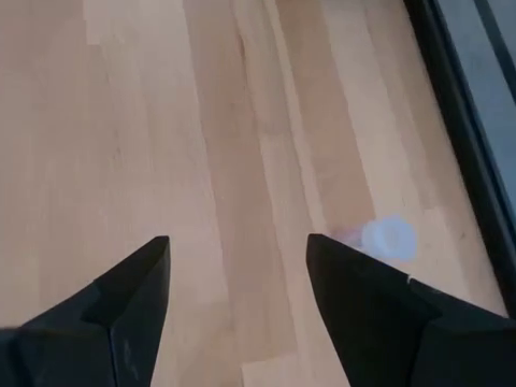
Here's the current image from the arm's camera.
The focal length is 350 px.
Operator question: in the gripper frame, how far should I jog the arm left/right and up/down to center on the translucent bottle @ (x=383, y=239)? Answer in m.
0.110m right, 0.059m down.
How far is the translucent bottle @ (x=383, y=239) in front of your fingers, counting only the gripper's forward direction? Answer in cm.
12.0cm.
